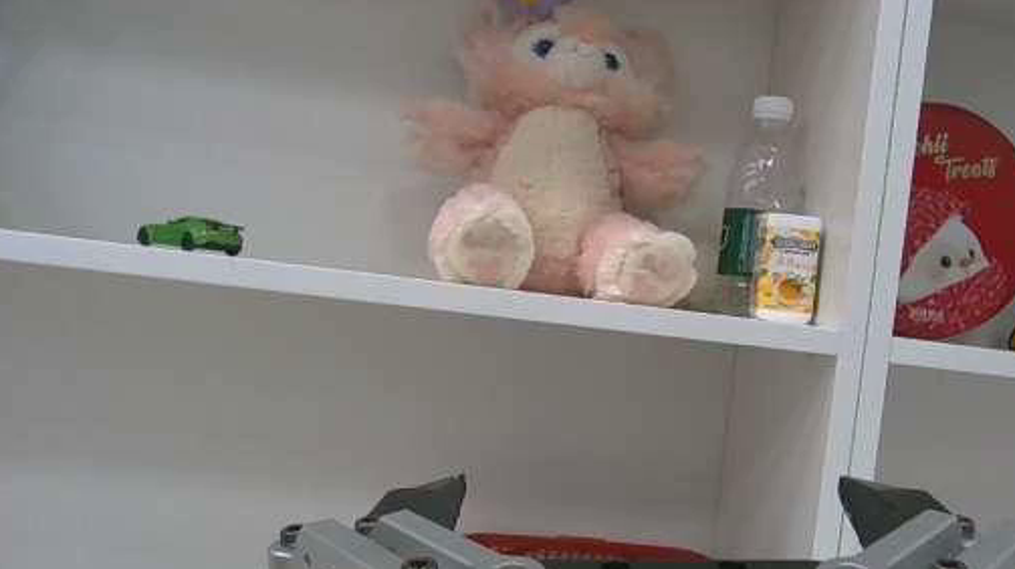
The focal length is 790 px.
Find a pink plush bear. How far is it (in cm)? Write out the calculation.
Position in the image: (559, 152)
Edge pixels: (413, 125), (700, 157)
Size in pixels = √((700 − 413)² + (157 − 125)²) = 289 px
Real size ≈ 23.3 cm
Depth = focal length × real size / size in pixels = 790 × 23.3 / 289 = 63.7 cm
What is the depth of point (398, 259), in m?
0.73
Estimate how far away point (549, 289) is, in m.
0.62
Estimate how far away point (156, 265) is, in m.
0.48
